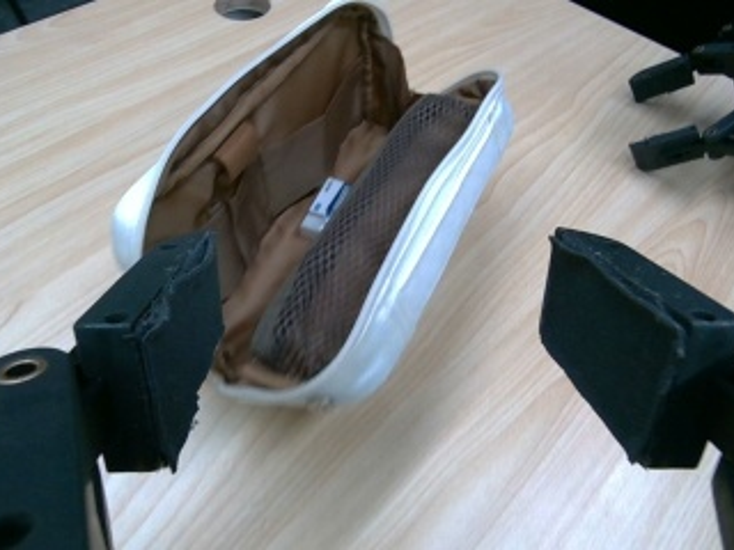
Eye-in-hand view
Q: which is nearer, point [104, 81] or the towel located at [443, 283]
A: Not found
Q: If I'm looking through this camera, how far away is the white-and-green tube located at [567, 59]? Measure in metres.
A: Not in the image
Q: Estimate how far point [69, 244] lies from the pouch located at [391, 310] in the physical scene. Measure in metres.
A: Approximately 0.208 m
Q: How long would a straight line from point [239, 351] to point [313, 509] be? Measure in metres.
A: Approximately 0.077 m
